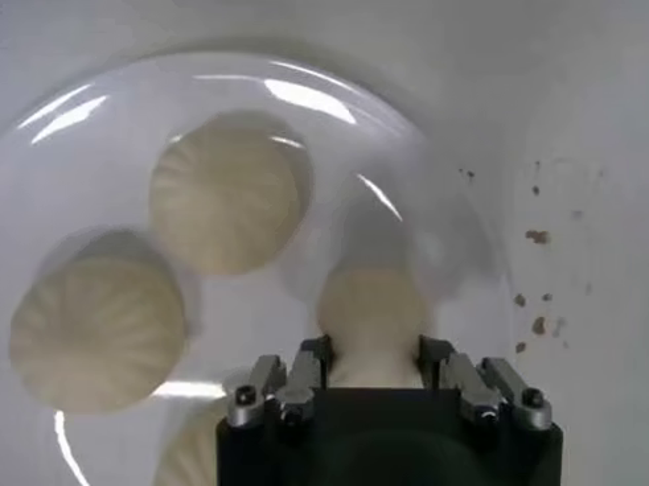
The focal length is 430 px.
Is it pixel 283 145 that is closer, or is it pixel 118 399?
pixel 118 399

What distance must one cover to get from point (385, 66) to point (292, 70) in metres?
0.066

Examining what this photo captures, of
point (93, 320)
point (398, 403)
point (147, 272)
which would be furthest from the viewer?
point (147, 272)

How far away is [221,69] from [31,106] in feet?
0.391

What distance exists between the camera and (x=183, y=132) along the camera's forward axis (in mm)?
251

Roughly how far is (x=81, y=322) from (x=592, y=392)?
306 mm

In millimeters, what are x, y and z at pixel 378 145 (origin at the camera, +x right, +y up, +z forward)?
(32, 57, 254)

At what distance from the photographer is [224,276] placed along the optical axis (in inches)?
10.31

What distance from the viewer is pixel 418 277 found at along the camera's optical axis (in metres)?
0.263

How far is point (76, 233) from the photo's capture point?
253mm

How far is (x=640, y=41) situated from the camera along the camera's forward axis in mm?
283

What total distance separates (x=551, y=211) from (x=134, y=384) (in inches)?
10.57

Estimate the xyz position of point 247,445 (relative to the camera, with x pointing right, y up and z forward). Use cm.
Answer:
(-2.3, -6.2, 13.5)

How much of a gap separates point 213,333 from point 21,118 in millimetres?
167

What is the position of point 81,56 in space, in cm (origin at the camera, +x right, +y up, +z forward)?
(-14.6, 11.2, 26.9)

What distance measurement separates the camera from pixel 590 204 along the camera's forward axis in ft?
0.908

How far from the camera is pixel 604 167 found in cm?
27.8

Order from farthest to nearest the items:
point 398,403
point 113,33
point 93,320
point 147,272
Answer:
point 113,33, point 147,272, point 93,320, point 398,403

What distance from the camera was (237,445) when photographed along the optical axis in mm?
135

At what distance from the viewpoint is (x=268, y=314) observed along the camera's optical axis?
10.34 inches

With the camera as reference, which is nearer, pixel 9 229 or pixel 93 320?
pixel 93 320

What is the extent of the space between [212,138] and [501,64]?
0.193 meters
